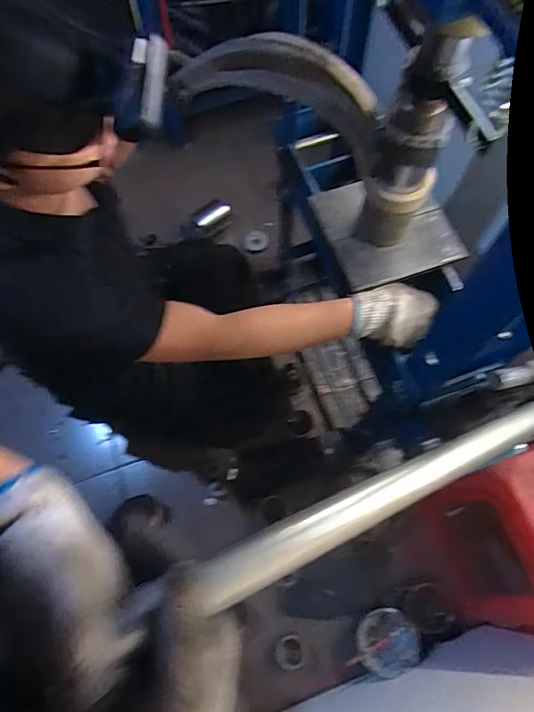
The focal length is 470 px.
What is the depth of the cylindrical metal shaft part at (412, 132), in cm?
61.0
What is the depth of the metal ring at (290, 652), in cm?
106.0
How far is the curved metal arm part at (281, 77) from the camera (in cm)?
67.2
